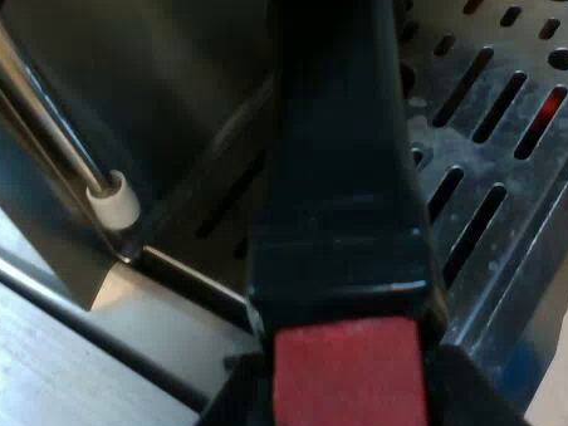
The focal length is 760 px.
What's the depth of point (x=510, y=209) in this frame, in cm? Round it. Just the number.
25
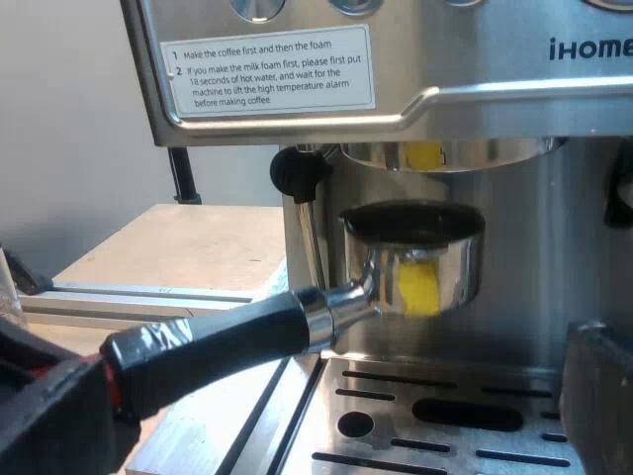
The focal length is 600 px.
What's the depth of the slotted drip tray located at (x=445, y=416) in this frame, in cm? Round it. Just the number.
32
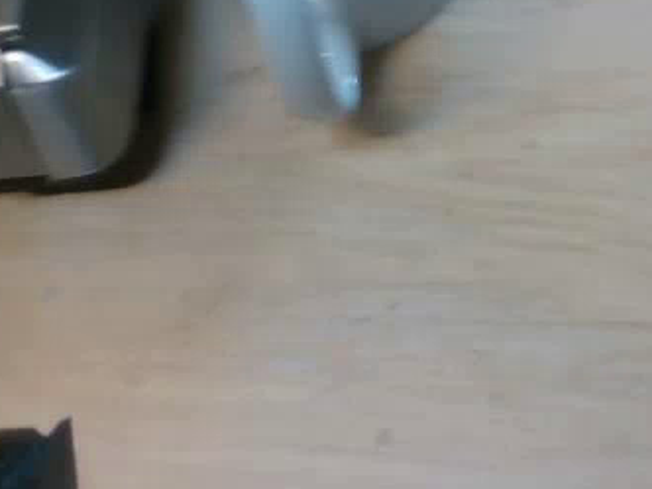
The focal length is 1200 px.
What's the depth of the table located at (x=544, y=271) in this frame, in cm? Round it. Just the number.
33
